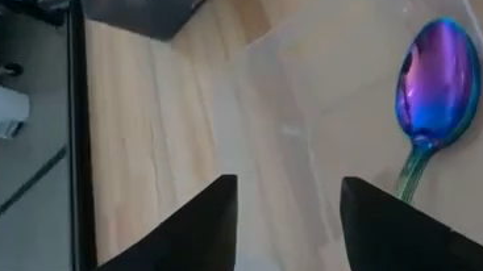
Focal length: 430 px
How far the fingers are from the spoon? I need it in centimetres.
Around 14.0 centimetres

